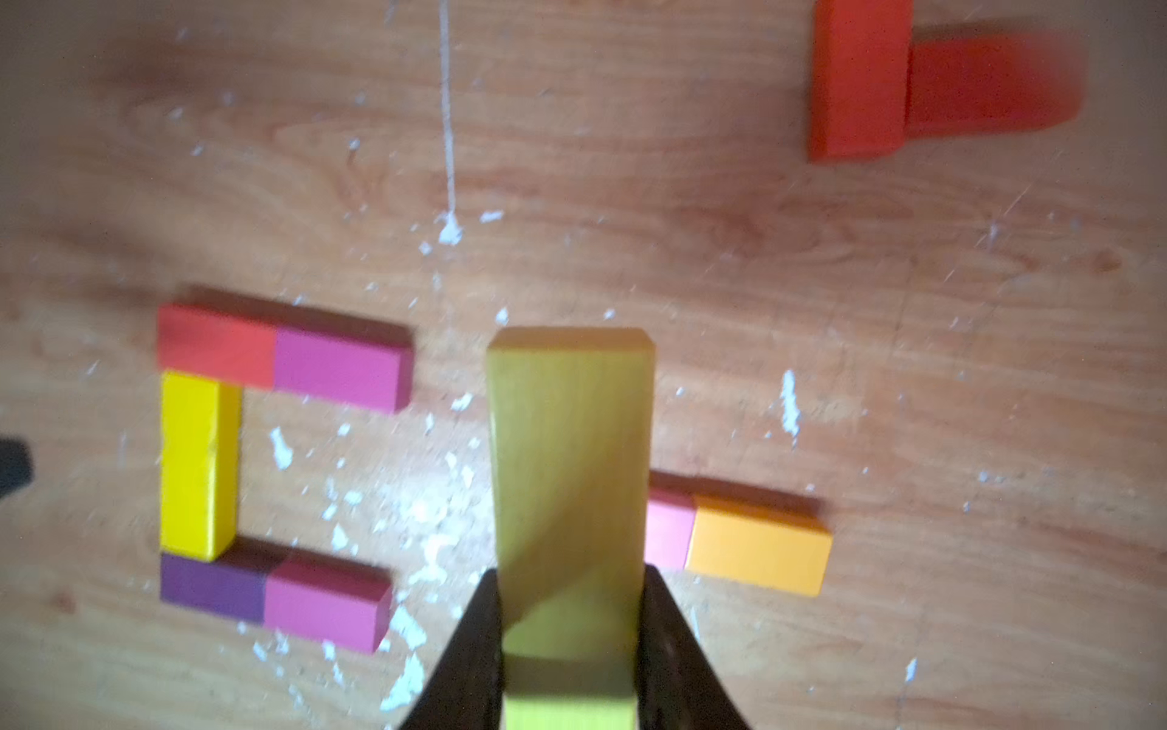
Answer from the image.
**Question:** need width of the adjoining pink block at pixel [346, 371]
Give it in meters. Digits only.
**Answer:** 0.028

**Question:** How long is the adjoining pink block at pixel [346, 371] in reality? Give it in meters. Digits only.
**Answer:** 0.064

**Question:** What's the z-distance of the long yellow block at pixel [569, 381] from the camera? Give it in meters. Digits only.
**Answer:** 0.078

